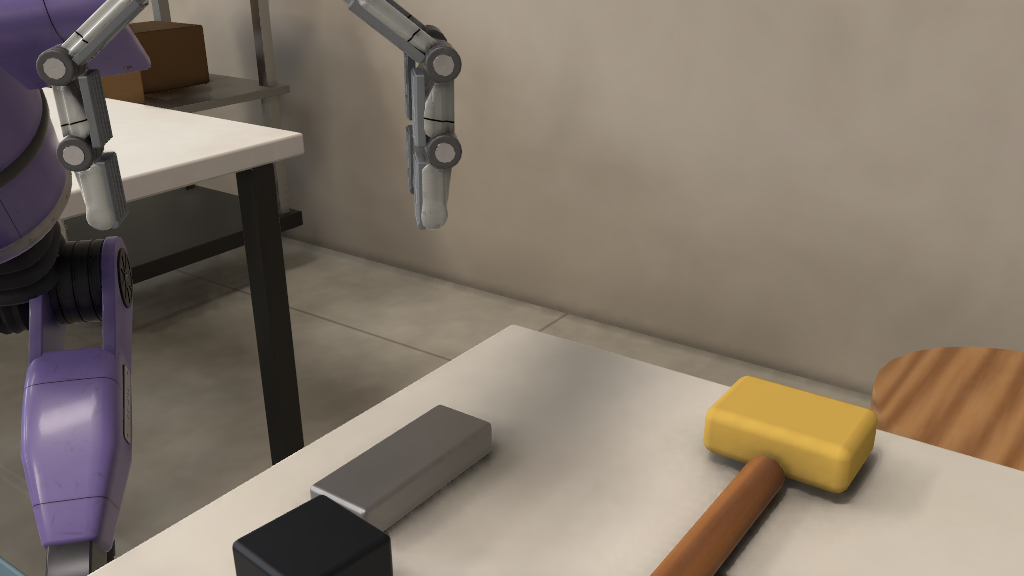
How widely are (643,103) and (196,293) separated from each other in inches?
61.83

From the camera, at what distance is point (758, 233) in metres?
2.407

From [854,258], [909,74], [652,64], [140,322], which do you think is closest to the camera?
[909,74]

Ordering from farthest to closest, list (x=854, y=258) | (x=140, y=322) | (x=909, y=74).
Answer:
1. (x=140, y=322)
2. (x=854, y=258)
3. (x=909, y=74)

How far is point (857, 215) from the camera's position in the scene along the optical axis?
2.242m

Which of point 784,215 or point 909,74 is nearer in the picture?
point 909,74

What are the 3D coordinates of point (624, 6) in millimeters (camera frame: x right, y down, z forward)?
(293, -733, 2425)

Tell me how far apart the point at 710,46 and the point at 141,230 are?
180.7 centimetres

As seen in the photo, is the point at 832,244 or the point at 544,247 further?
the point at 544,247

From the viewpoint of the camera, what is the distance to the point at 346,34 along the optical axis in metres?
3.030

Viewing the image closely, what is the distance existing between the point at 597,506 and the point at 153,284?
2808mm

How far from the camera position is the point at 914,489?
61.8 centimetres

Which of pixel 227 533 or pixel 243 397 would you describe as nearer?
pixel 227 533

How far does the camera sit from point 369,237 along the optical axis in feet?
10.734

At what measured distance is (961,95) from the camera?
2026 mm

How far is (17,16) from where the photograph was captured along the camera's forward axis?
691mm

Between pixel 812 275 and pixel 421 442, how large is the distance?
6.285 feet

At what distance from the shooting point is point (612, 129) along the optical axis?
2.562 meters

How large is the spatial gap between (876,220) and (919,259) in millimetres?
133

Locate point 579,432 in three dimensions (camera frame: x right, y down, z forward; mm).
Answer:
(50, 107, 689)

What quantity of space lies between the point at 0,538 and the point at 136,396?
583mm

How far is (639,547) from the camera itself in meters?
0.565

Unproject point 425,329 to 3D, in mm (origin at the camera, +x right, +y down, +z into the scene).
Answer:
(-256, 123, 2762)
